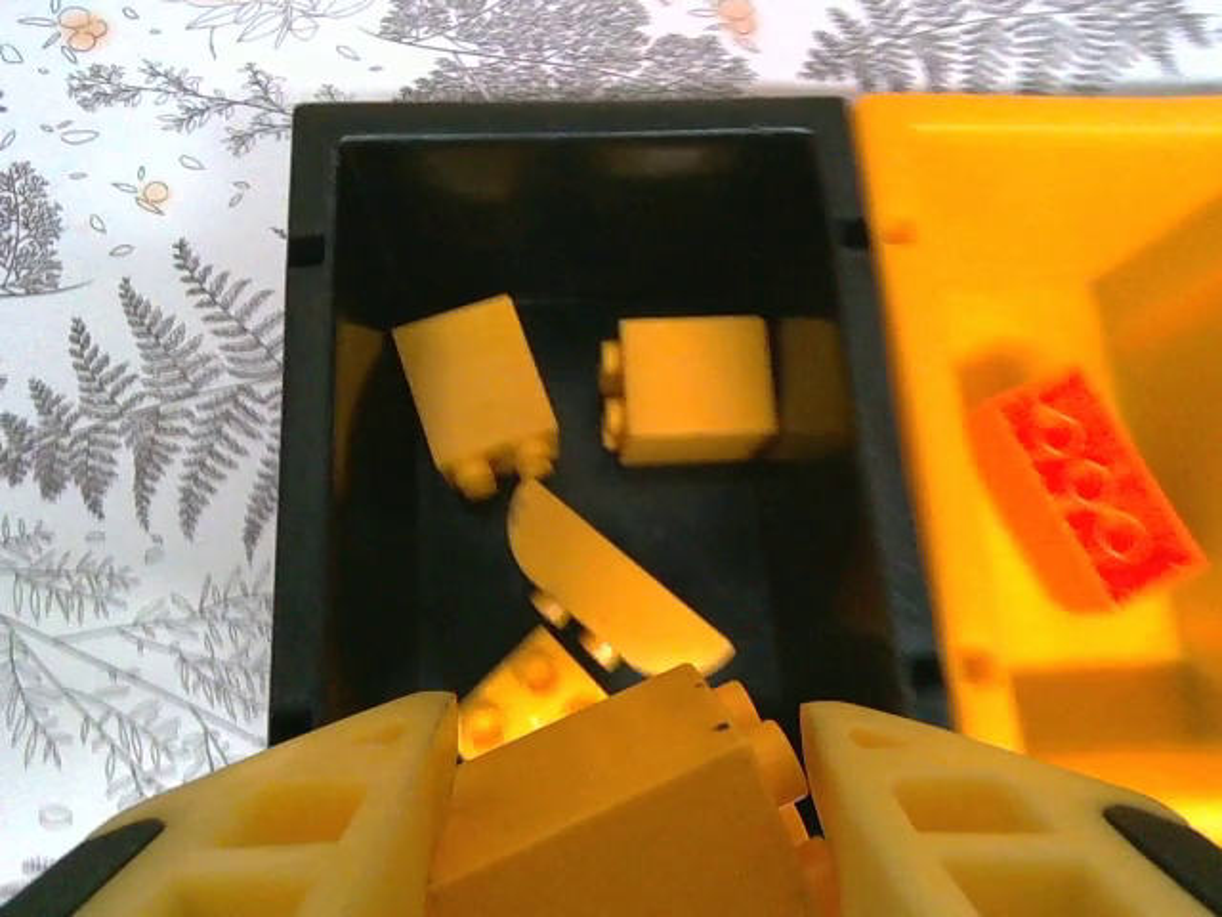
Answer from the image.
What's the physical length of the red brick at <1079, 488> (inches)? 2.5 in
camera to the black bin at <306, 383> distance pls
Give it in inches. 5.5 in
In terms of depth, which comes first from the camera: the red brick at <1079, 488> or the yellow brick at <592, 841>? The yellow brick
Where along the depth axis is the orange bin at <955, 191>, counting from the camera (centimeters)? 18.2 cm
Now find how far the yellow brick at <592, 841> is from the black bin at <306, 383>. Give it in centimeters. 9.8 cm
